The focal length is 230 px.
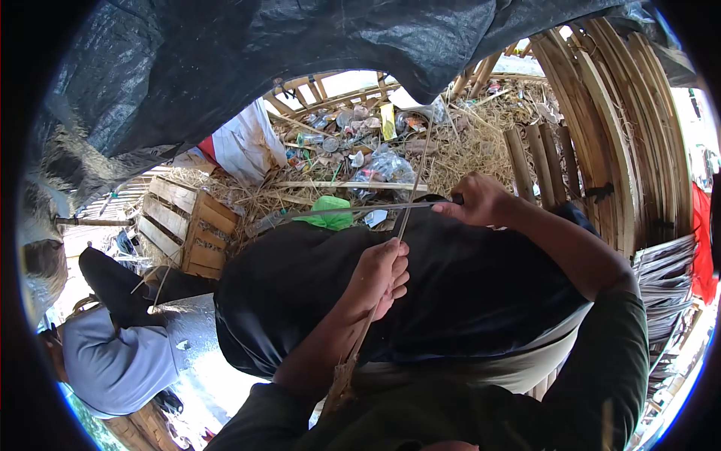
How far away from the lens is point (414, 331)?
354mm

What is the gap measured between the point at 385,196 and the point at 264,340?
0.824 meters

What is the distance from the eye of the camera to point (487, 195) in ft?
1.114

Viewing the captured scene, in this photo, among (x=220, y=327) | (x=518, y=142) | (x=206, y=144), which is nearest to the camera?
(x=220, y=327)

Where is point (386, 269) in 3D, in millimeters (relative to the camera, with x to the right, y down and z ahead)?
(15, 60, 299)

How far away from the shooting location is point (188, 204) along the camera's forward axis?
73.2cm

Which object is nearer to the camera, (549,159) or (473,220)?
(473,220)

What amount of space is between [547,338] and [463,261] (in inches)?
8.45

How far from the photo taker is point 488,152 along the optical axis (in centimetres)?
97.1

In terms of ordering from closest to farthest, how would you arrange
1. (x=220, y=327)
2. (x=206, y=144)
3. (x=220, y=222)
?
(x=220, y=327) < (x=206, y=144) < (x=220, y=222)

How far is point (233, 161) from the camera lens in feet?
2.442

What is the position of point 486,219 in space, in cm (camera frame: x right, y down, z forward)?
(17.9, -0.6, 34.5)

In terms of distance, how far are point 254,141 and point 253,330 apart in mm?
759

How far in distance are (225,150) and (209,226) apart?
603 millimetres

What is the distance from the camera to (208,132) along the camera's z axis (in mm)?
530

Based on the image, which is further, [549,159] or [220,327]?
[549,159]

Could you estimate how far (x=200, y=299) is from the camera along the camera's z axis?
534mm

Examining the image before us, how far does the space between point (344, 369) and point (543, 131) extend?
74.4 cm

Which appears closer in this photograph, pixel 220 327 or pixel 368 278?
pixel 368 278

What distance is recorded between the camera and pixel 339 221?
0.969 metres

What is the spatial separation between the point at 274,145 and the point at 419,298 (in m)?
0.719

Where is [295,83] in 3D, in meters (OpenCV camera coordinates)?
(-0.283, -0.493, 0.673)

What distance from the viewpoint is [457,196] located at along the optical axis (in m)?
0.376
